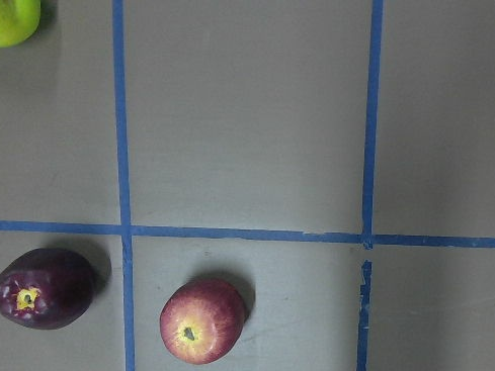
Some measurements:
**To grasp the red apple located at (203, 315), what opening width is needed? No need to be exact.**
Just about 7 cm.

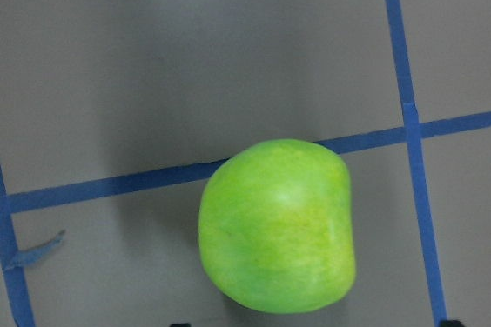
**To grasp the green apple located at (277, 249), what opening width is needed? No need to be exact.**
Just about 7 cm.

